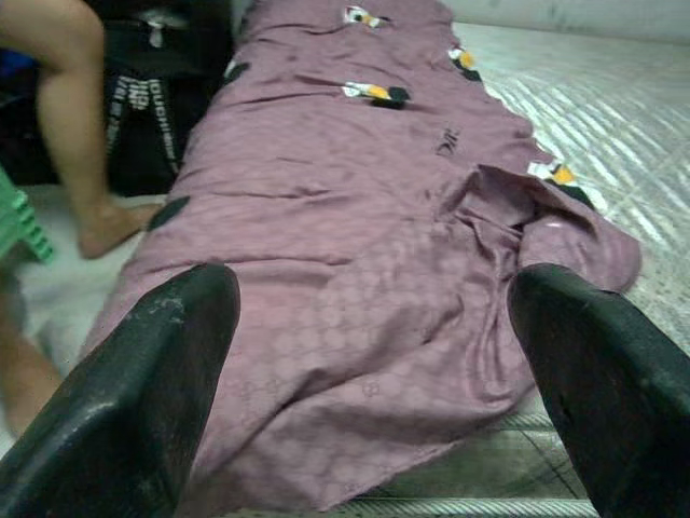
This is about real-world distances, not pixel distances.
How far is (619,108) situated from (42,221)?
129.6cm

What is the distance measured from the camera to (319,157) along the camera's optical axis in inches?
22.73

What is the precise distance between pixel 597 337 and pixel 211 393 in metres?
0.07

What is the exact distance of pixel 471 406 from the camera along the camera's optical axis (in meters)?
0.28

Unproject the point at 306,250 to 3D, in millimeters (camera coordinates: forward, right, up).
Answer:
(406, -39, 8)

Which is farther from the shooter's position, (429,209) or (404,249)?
(429,209)

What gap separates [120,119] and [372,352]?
3.289 feet

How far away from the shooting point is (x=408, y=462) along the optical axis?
0.28m

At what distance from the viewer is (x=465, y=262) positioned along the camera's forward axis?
388 mm

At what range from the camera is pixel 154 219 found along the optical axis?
47.5 cm

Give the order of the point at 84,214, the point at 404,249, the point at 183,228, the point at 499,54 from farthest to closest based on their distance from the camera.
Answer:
1. the point at 499,54
2. the point at 84,214
3. the point at 183,228
4. the point at 404,249

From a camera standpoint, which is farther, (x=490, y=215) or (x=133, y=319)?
(x=490, y=215)

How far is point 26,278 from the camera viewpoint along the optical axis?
90.4 centimetres

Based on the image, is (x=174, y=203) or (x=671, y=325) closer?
(x=671, y=325)

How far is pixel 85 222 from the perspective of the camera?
0.92 m

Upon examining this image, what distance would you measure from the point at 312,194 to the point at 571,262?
0.897 feet

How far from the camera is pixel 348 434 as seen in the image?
27.0 centimetres

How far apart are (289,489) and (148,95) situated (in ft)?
3.35

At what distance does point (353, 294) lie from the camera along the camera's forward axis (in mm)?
327

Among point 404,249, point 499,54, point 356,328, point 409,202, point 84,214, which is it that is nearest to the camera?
point 356,328

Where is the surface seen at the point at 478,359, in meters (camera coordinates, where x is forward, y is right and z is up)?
(0.304, 0.090, -0.069)

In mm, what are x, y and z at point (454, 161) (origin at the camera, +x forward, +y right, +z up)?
(584, 141, 132)

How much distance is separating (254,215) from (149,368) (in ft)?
1.32
